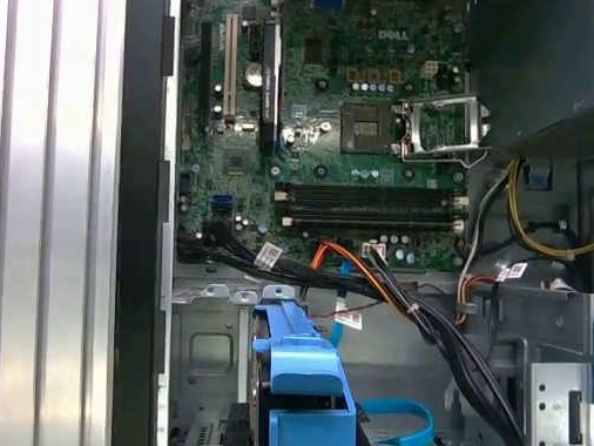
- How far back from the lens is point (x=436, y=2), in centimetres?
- Point (x=436, y=2) lies at roughly 42.1 cm from the camera.
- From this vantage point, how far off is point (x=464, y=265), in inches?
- The estimated depth of point (x=464, y=265) from the camera is 15.9 in.
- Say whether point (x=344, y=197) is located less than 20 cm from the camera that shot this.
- No.
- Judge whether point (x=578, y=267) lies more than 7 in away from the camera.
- Yes.
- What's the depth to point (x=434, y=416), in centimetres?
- In camera coordinates, point (x=434, y=416) has a depth of 40.8 cm.
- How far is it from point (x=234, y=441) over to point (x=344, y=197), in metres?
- The straight-line distance between point (x=234, y=441) and point (x=344, y=197) is 0.284 m.
